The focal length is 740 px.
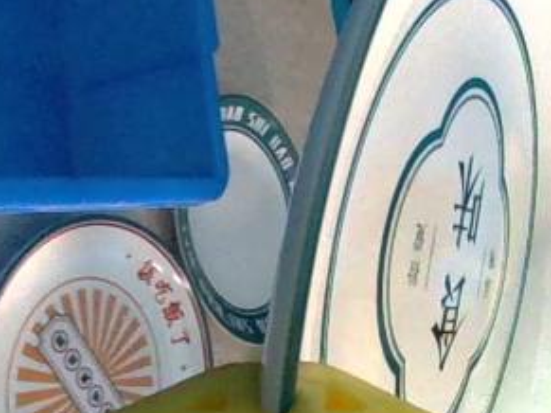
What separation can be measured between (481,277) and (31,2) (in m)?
0.309

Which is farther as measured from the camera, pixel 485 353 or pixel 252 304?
pixel 252 304

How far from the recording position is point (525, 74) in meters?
0.174

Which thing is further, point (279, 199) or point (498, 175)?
point (279, 199)

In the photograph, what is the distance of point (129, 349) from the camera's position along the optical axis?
1.404 feet

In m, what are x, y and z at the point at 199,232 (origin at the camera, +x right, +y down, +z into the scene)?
(-0.052, 0.017, 0.506)

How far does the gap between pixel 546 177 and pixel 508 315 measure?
0.126 ft

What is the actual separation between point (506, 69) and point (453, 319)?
0.056 m

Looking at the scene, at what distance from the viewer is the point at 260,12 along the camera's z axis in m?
0.626

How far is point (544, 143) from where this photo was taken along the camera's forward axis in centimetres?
19.5

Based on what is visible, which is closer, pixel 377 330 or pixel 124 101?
pixel 377 330

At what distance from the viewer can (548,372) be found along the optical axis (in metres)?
0.212

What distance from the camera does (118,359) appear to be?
1.375 feet

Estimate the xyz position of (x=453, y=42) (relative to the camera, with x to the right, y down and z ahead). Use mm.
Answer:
(33, -31, 136)

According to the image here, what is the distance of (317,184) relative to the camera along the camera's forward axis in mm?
80

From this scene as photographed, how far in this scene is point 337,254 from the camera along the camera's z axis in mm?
112

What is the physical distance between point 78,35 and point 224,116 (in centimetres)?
15.9

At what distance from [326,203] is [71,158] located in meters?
0.343

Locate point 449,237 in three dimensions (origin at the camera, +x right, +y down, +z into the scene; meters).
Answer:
(0.036, 0.006, 0.153)

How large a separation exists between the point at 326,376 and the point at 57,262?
0.320m

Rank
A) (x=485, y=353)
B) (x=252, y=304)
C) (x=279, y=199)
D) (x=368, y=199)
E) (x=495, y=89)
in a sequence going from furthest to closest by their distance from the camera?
1. (x=279, y=199)
2. (x=252, y=304)
3. (x=485, y=353)
4. (x=495, y=89)
5. (x=368, y=199)

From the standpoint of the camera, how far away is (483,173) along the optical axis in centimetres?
16.3

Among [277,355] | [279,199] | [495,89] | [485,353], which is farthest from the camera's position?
[279,199]
